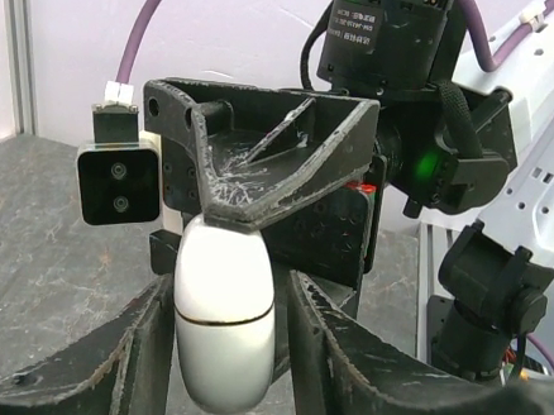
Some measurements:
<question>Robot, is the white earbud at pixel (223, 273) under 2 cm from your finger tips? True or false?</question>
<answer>False</answer>
